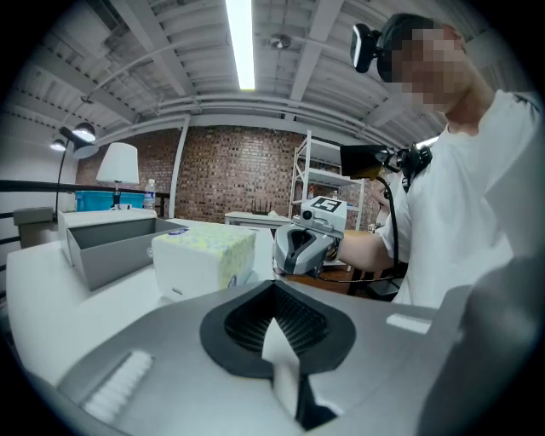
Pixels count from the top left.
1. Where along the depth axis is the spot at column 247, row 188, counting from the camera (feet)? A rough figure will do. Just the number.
7
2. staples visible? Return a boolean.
false
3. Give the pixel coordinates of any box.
column 204, row 255
